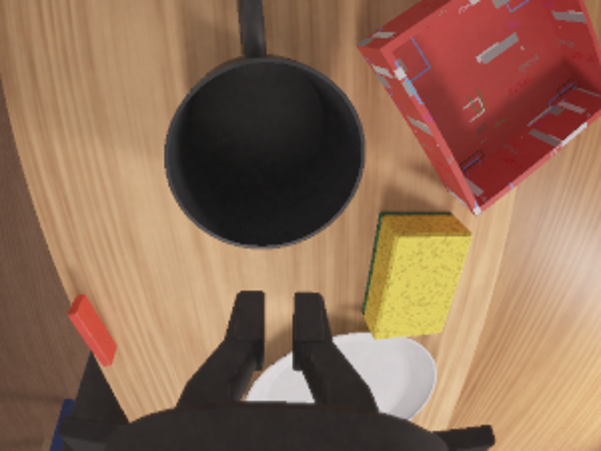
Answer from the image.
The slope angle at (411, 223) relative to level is 90°.
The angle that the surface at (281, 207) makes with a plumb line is 2°.
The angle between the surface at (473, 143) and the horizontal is 0°.
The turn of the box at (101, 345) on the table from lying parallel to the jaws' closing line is 75°.
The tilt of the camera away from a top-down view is 29°.
